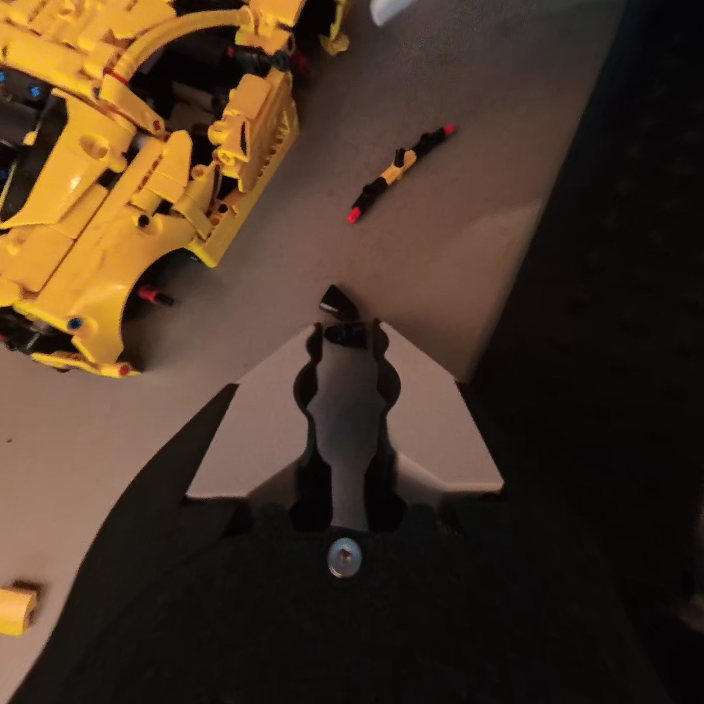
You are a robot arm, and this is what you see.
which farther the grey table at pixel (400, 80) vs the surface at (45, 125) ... the grey table at pixel (400, 80)
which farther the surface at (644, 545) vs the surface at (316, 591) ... the surface at (644, 545)
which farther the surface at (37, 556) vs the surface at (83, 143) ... the surface at (37, 556)
